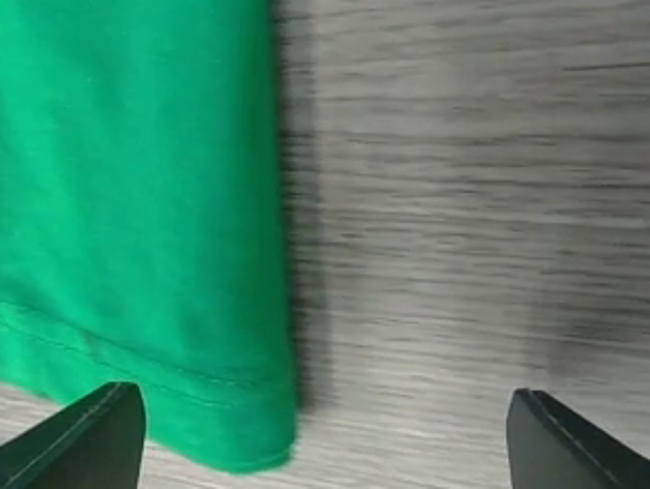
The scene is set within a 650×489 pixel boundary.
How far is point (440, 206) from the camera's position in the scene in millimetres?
147

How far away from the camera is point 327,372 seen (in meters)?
0.175

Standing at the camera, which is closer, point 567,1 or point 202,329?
point 567,1

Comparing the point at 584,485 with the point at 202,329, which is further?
the point at 202,329

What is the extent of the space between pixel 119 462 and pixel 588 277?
0.083m

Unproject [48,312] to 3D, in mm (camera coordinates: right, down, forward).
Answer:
(-65, 16, 196)

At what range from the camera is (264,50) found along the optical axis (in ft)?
0.488

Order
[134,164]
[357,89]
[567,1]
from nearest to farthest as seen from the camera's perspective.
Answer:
1. [567,1]
2. [357,89]
3. [134,164]

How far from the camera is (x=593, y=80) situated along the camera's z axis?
0.127 metres

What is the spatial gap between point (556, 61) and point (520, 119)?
0.011m

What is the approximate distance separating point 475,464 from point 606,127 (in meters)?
0.074

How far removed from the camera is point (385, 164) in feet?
0.489

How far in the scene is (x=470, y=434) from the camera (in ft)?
0.538

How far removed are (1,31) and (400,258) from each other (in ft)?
0.304

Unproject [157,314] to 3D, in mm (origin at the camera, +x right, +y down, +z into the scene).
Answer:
(-35, 15, 176)

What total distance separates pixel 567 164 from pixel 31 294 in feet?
0.418

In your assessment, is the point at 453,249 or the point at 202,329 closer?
the point at 453,249

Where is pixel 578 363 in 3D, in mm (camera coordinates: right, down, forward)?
(45, 21, 147)

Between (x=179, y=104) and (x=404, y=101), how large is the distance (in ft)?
0.139

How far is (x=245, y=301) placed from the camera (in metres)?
0.166

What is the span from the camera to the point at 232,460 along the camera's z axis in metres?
0.179

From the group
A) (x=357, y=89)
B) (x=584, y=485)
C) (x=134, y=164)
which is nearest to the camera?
(x=584, y=485)

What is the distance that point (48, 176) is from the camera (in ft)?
0.595
